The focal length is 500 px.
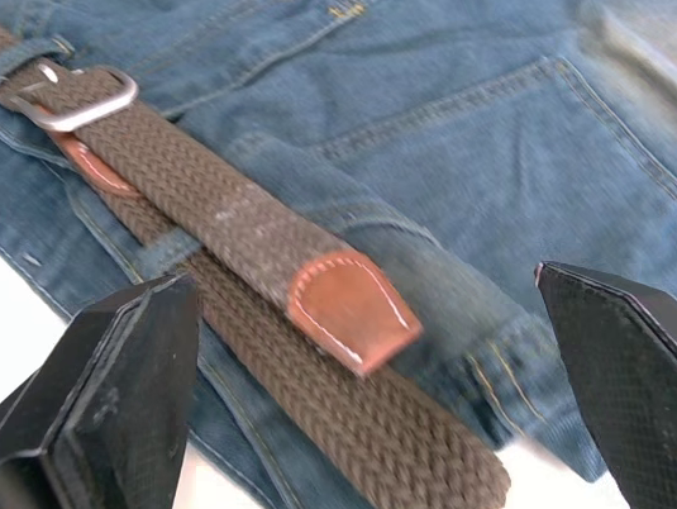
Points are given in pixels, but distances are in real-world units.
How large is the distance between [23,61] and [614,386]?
257 mm

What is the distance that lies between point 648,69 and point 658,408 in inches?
9.45

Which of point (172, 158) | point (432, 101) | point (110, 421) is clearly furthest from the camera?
point (432, 101)

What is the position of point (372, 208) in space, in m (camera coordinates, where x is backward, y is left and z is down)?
(-0.192, -0.013, -0.018)

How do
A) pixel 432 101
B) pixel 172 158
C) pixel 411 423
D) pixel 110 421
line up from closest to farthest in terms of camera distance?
1. pixel 110 421
2. pixel 411 423
3. pixel 172 158
4. pixel 432 101

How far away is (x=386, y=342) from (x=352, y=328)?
0.010 meters

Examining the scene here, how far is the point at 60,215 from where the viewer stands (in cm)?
19.9

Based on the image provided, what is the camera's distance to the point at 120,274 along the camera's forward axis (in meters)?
0.182

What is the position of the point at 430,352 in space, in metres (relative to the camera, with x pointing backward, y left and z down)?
(-0.155, -0.029, 0.030)

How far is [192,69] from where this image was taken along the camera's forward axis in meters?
0.244

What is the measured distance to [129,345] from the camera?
6.8 centimetres

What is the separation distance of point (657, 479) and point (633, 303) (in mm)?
24

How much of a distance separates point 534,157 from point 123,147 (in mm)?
172

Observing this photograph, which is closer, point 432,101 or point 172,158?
point 172,158

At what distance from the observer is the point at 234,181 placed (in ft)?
0.583

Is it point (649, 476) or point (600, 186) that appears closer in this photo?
point (649, 476)

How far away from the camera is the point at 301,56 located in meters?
0.247

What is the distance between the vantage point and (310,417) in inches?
5.58

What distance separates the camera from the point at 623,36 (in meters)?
0.257

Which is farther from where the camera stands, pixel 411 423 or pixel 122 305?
pixel 411 423

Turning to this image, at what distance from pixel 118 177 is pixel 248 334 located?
8.4cm

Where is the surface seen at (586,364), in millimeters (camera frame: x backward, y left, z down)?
(-86, -43, 19)

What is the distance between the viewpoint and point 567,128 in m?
0.226
